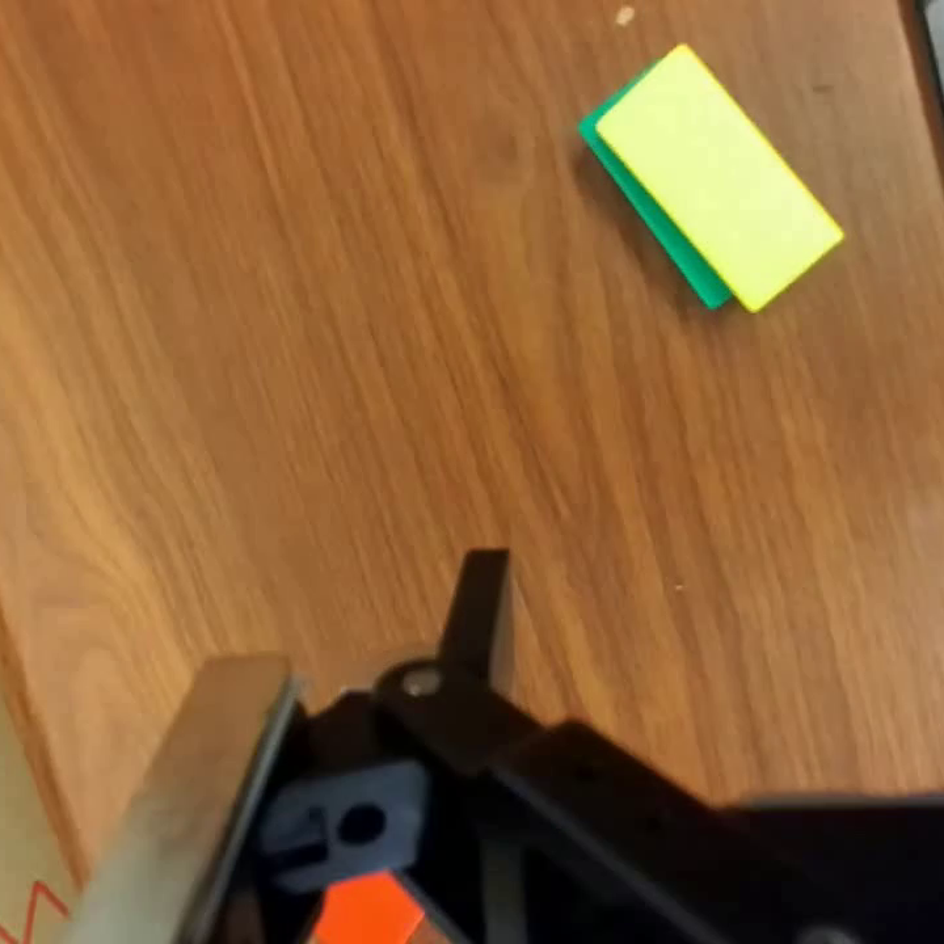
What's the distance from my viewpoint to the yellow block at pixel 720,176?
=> About 23.2 cm.
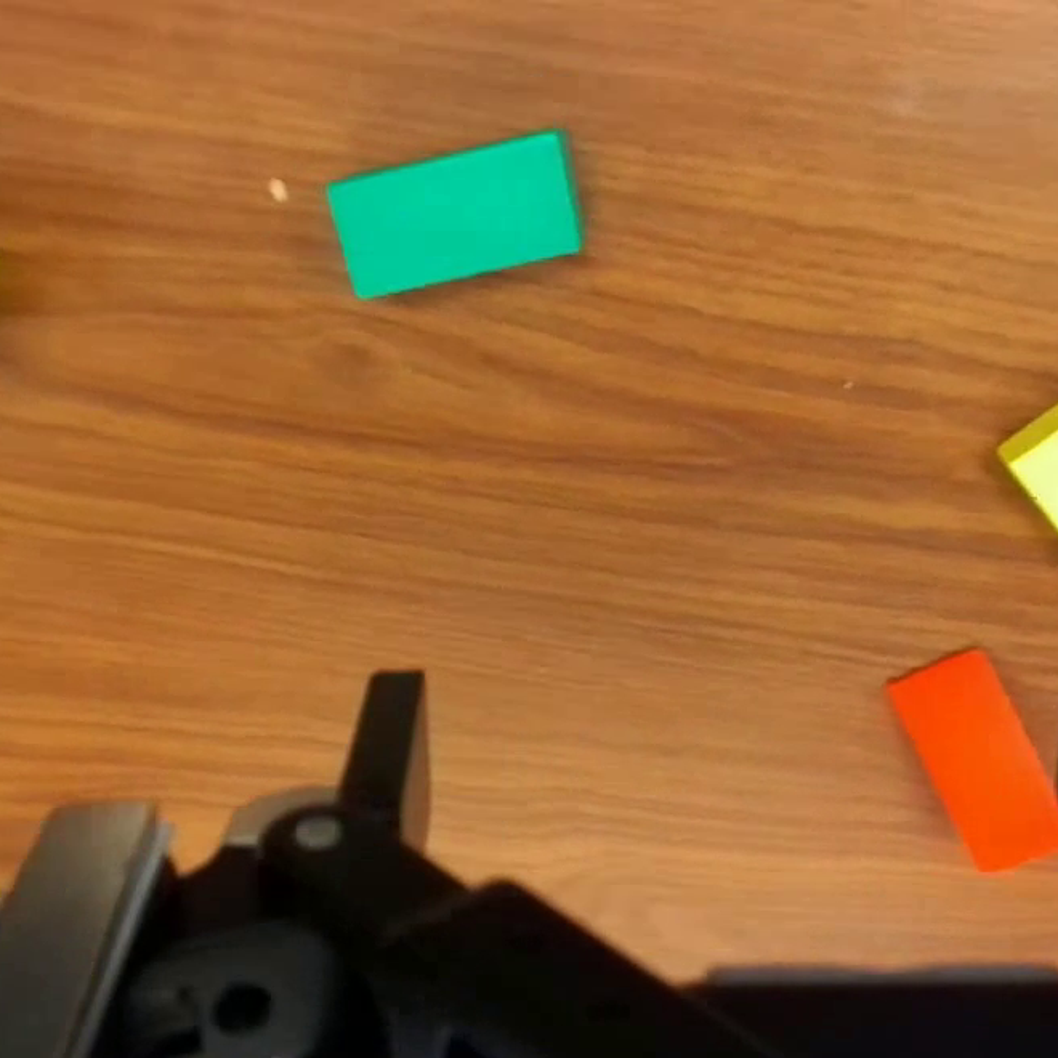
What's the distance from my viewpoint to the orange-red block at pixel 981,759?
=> About 36.4 cm.
